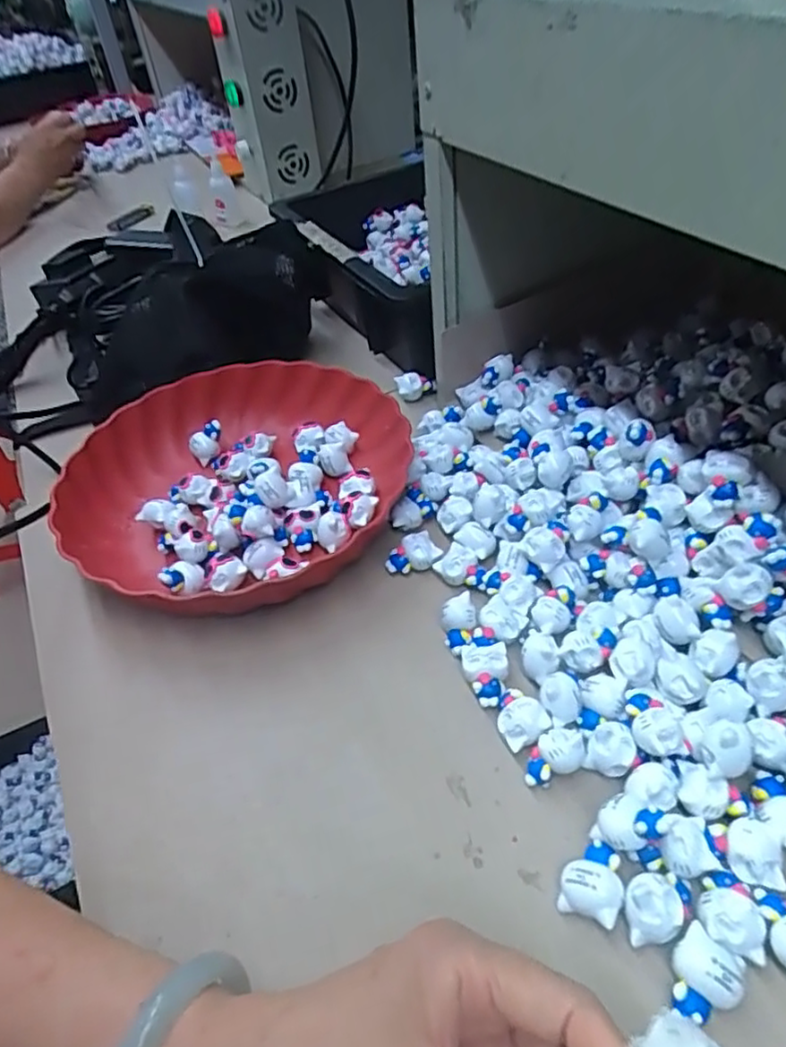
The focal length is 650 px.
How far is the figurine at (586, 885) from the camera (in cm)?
27.8
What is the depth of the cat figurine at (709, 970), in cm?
25.0
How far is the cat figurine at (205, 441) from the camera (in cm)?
51.6
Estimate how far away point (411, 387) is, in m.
0.548
